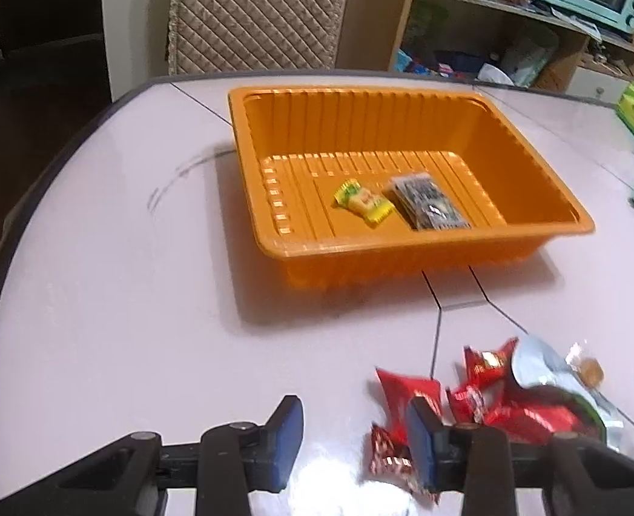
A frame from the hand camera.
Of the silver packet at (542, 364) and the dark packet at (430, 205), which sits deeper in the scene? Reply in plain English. Of the two, the silver packet at (542, 364) and the dark packet at (430, 205), the farther is the dark packet.
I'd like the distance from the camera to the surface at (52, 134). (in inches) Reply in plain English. The surface at (52, 134) has a depth from the camera of 65.8 in.
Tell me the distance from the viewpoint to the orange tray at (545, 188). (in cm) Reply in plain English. The orange tray at (545, 188) is at a depth of 37.0 cm.
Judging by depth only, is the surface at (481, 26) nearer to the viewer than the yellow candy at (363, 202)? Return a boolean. False
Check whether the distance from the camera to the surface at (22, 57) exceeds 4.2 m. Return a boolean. False
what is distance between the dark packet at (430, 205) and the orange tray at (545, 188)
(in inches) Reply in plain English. In the real scene, the dark packet at (430, 205) and the orange tray at (545, 188) are separated by 4.4 in, point to point.
